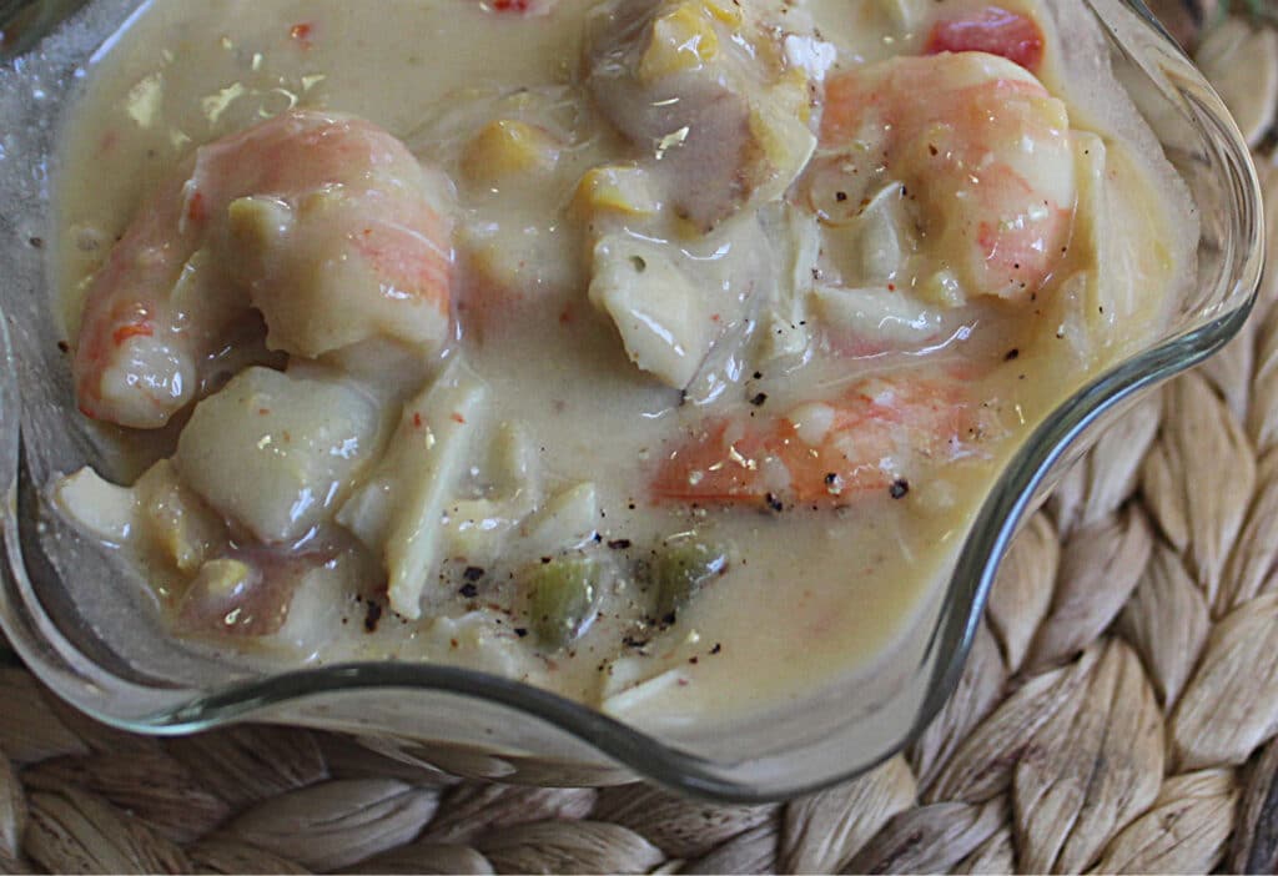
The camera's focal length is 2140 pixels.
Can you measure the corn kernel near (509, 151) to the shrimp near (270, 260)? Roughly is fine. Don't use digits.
thirty-one millimetres
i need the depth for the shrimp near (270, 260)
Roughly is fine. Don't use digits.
two hundred thirty-three millimetres
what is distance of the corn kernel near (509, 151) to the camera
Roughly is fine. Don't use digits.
two hundred forty-six millimetres
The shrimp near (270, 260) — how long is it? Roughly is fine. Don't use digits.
forty-five millimetres
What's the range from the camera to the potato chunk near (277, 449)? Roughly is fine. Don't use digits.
two hundred thirty millimetres
